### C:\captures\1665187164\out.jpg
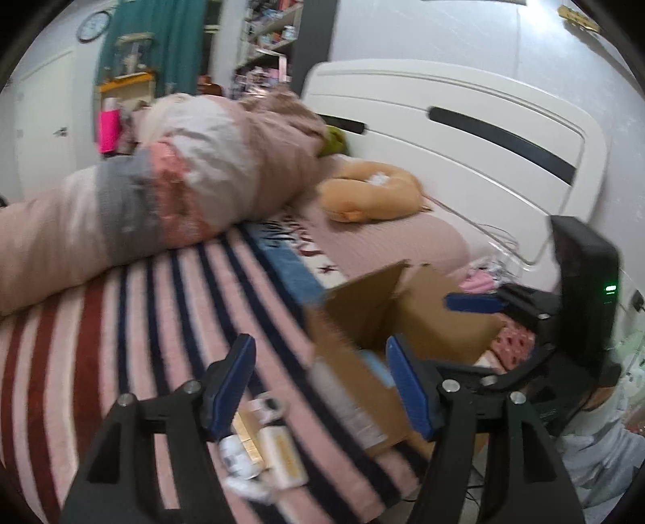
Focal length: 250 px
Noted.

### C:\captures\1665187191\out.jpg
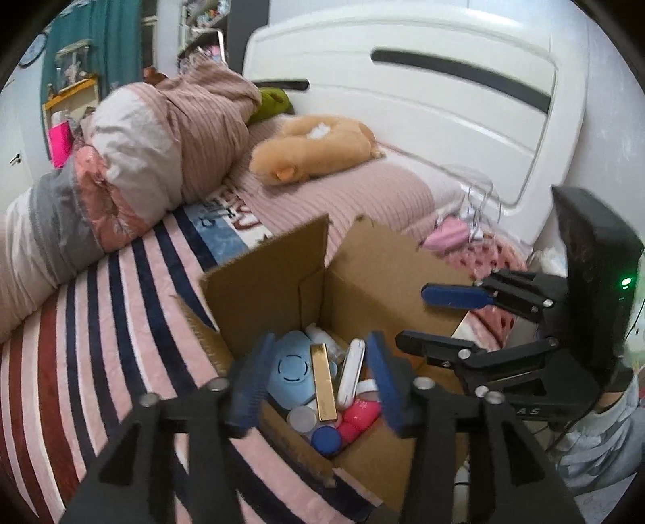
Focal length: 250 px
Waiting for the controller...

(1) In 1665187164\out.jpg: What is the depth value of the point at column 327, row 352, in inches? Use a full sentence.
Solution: Measured from the camera, the point at column 327, row 352 is 9.3 inches away.
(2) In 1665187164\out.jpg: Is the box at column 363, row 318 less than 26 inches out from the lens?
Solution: yes
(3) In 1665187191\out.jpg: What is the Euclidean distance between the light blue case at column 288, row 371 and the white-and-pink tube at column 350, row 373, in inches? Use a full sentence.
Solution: Between the light blue case at column 288, row 371 and the white-and-pink tube at column 350, row 373, the distance is 2.7 inches.
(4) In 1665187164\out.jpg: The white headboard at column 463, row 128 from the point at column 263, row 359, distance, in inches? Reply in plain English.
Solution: Straight-line distance, the white headboard at column 463, row 128 to the point at column 263, row 359: 32.7 inches.
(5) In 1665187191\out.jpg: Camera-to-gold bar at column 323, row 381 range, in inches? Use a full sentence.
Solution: From the lens, the gold bar at column 323, row 381 is about 9.2 inches away.
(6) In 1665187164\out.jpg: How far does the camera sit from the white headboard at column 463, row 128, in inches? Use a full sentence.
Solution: The depth of the white headboard at column 463, row 128 is 23.1 inches.
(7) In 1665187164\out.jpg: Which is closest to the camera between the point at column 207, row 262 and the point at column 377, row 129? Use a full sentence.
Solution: Of the point at column 377, row 129 and the point at column 207, row 262, the one nearer the lens is the point at column 207, row 262.
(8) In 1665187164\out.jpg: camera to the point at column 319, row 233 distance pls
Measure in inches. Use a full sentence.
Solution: The distance from the camera to the point at column 319, row 233 is 25.0 inches.
